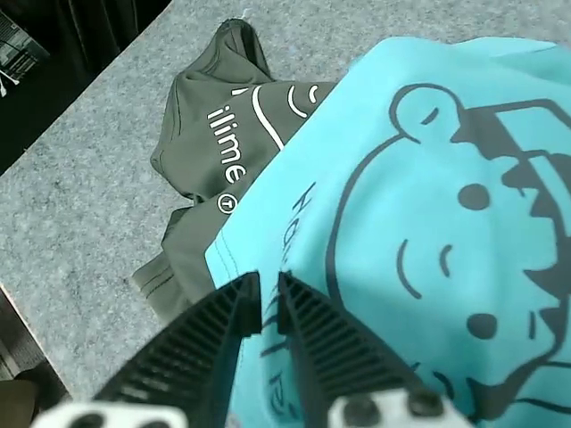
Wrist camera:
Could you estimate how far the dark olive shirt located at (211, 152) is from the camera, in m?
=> 0.264 m.
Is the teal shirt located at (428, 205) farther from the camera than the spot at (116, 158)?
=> Nope.
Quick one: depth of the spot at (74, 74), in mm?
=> 698 mm.
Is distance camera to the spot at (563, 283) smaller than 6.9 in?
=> Yep.
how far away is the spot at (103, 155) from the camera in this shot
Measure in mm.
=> 319 mm.
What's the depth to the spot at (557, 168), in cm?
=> 15.0 cm.
